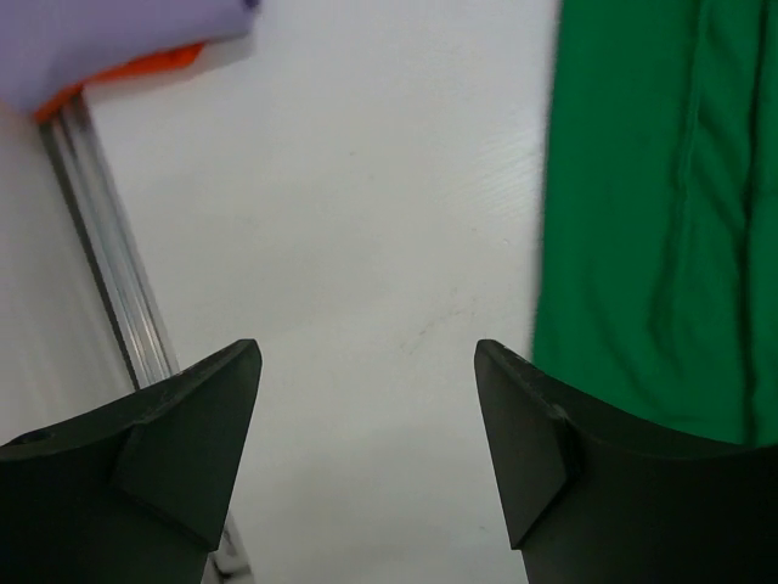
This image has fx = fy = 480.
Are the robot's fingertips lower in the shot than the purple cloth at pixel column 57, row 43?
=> yes
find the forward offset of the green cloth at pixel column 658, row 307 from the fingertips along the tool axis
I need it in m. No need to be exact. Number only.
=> 0.12
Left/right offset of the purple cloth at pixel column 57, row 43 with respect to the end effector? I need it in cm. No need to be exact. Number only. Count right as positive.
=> -24
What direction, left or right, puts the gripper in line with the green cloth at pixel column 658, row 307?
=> right
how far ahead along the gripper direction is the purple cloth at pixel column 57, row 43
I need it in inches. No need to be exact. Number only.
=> 12
